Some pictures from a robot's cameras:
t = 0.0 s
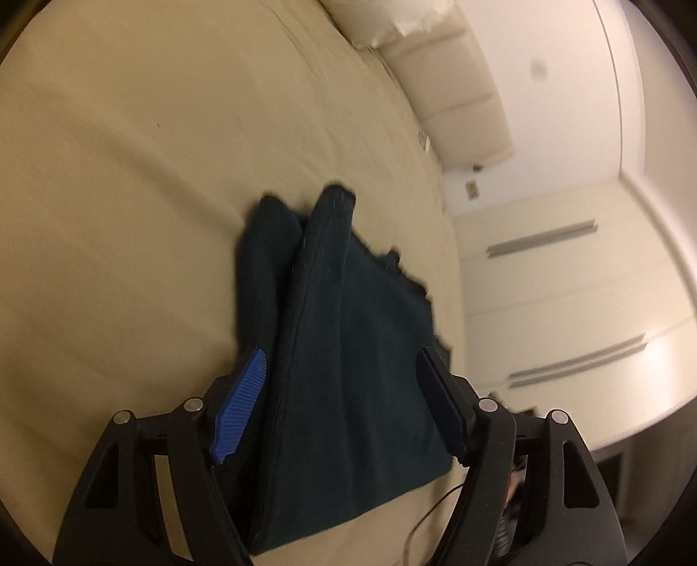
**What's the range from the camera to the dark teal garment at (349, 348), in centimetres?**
22.4

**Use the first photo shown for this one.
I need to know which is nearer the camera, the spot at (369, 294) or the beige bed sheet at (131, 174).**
beige bed sheet at (131, 174)

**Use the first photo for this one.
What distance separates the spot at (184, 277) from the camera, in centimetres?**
12.1

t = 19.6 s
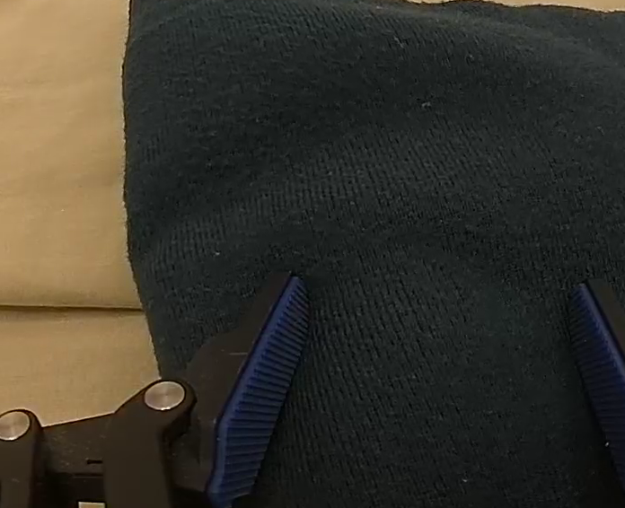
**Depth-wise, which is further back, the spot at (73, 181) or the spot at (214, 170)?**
spot at (73, 181)

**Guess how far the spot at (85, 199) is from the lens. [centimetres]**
19.1

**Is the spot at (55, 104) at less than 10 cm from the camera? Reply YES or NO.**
NO

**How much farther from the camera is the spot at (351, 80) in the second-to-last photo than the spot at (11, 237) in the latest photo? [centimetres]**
30.3

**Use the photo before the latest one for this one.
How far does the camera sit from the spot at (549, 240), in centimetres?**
158.8

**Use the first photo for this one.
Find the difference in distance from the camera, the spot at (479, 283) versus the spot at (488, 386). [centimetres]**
42.7

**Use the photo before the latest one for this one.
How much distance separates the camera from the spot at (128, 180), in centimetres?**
9.6

